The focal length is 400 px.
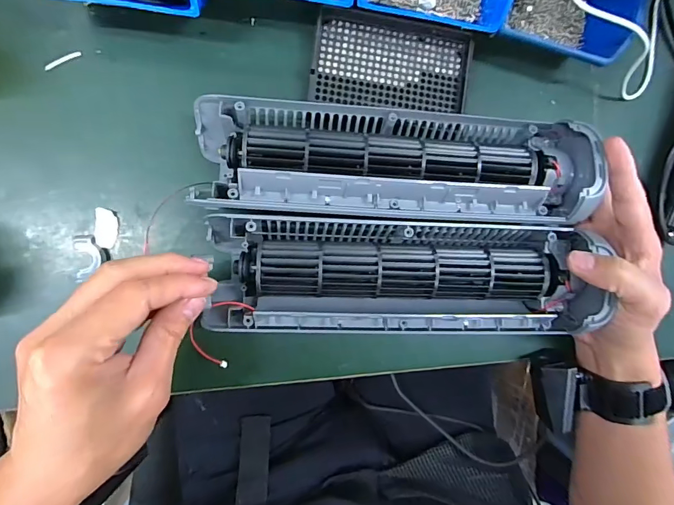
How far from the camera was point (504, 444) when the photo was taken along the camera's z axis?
1.584 ft

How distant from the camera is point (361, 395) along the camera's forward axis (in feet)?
1.681

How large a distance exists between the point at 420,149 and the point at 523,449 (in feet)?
1.822

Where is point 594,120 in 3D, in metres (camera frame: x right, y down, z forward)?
(0.249, -0.128, 0.388)

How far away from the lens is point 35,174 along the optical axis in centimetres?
33.0

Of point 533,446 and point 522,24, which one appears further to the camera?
point 533,446

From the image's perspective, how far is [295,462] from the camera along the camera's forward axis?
0.449 metres

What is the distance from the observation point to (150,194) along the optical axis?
1.105 ft

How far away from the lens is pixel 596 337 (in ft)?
1.104

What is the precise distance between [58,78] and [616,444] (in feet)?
1.848

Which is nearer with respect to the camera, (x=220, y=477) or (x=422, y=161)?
(x=422, y=161)

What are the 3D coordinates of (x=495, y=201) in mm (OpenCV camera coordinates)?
(120, -39, 302)

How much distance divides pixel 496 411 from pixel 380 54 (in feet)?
2.140

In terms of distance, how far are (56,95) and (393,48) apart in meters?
0.286

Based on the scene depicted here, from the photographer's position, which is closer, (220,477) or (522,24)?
(522,24)

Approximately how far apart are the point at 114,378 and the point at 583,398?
1.219ft

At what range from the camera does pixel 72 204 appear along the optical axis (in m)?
0.331

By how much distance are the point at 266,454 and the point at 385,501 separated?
13.7 cm

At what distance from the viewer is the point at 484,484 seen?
431mm

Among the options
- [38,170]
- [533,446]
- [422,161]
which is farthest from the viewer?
[533,446]

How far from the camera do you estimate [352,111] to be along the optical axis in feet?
1.040

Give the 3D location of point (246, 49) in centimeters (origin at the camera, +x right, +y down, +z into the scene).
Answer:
(-7.8, -17.5, 34.5)

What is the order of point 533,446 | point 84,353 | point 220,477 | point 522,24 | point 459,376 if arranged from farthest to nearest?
1. point 533,446
2. point 459,376
3. point 220,477
4. point 522,24
5. point 84,353
